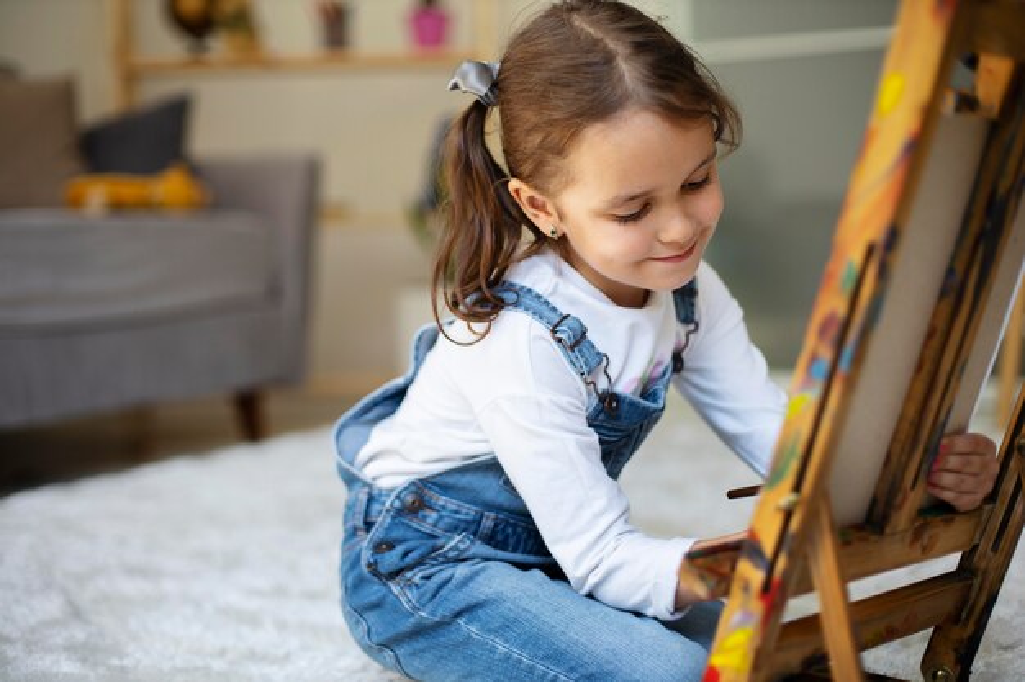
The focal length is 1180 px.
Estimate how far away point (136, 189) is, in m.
2.434
